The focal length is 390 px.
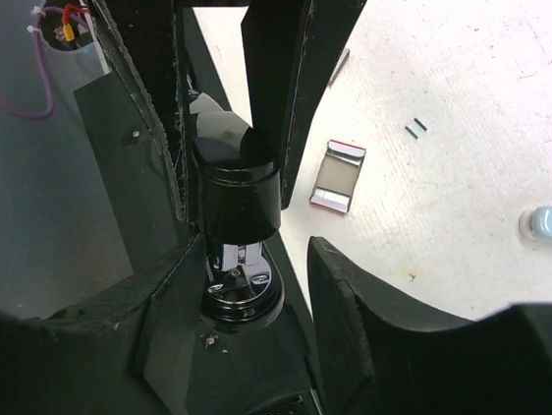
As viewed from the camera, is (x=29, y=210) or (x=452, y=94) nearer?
(x=452, y=94)

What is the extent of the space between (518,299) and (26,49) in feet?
2.046

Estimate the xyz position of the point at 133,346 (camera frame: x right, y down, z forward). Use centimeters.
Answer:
(-2.5, 2.4, 6.7)

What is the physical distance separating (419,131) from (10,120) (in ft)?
1.586

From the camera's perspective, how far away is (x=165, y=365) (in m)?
0.089

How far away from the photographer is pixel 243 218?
0.384ft

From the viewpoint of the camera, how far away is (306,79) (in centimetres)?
11.0

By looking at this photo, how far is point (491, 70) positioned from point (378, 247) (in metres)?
0.213

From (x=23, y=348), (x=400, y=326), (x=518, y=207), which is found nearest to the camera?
(x=23, y=348)

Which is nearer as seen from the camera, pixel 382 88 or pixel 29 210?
pixel 382 88

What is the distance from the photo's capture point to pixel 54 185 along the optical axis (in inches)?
17.61

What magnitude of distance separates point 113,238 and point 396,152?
0.322 m

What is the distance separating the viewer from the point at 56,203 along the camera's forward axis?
1.460 feet

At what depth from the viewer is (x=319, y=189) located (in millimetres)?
401

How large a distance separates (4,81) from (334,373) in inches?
21.80

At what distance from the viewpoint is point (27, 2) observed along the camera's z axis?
0.477m

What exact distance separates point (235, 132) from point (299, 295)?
0.296m

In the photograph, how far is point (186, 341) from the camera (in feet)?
0.376

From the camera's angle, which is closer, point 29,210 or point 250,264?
point 250,264

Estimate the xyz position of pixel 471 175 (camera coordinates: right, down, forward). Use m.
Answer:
(0.193, -0.032, 0.384)

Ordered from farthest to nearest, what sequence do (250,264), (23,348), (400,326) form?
(250,264), (400,326), (23,348)

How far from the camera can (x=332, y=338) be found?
10.3 cm

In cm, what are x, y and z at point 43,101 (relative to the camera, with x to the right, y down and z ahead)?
(-28.7, -13.0, 46.0)
